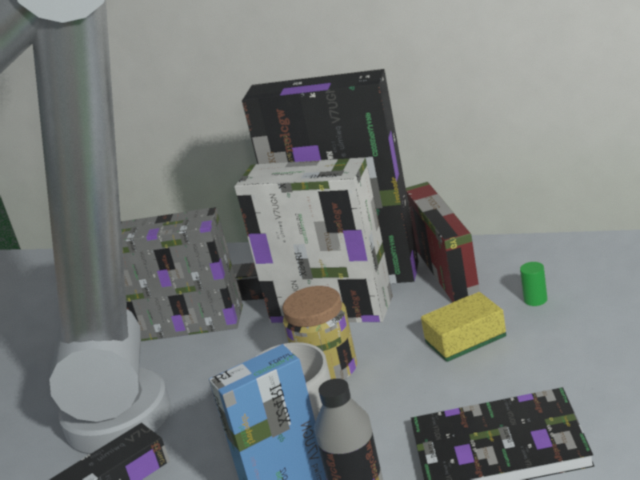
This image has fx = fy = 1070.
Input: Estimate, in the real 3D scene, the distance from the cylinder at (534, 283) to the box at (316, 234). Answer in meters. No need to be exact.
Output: 0.3 meters
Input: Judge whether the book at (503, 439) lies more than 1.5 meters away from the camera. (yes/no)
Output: No
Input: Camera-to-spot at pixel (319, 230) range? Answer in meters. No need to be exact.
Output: 1.3 meters
